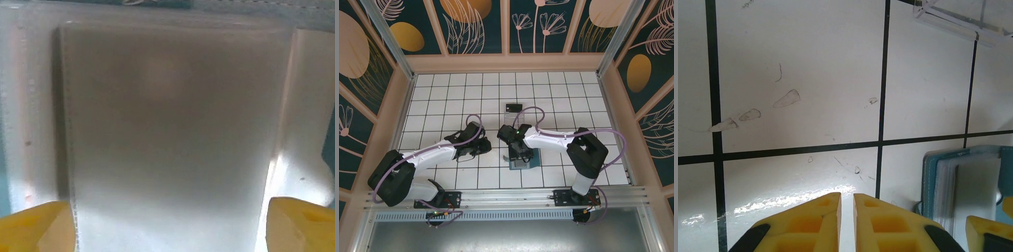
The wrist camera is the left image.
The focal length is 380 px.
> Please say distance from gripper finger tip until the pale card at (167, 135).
0.021 m
